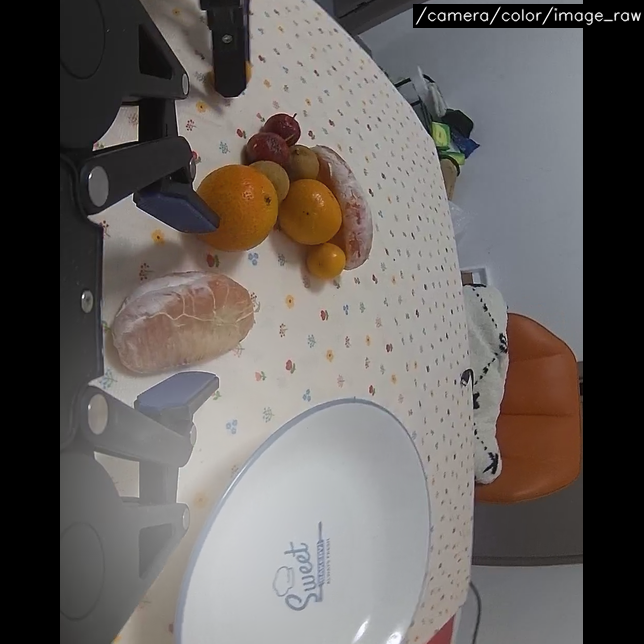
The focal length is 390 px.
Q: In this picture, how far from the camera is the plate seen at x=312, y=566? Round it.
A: Roughly 19 cm.
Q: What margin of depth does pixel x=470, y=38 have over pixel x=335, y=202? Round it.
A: About 162 cm further away.
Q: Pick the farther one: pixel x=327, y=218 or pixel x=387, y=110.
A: Pixel x=387, y=110.
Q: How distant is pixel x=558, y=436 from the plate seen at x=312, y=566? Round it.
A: It comes to 82 cm.
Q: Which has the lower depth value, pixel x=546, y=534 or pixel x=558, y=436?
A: Pixel x=558, y=436, I think.
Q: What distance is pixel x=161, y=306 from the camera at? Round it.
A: Roughly 13 cm from the viewpoint.
